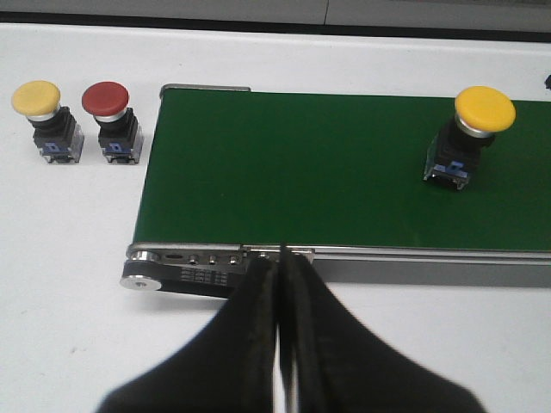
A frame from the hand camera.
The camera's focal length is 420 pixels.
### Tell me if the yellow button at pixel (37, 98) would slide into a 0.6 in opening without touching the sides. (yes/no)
no

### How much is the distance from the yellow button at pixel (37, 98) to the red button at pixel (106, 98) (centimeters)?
5.5 cm

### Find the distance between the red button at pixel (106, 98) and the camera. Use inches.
14.2 in

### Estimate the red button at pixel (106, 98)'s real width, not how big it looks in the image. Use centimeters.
3.7 cm

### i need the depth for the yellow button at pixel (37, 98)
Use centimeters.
35.6 cm

